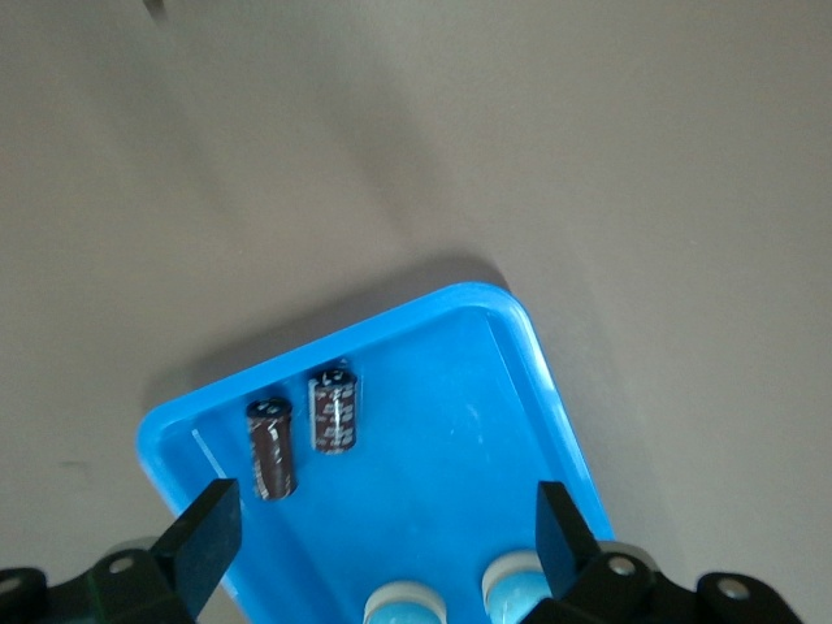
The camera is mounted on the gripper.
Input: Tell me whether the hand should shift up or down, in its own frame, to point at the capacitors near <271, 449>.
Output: down
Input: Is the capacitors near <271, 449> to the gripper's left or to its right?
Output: left
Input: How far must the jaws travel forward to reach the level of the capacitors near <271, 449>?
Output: 5.9 inches
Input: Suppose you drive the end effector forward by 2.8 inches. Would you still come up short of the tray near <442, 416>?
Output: yes
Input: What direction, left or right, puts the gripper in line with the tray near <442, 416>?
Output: right
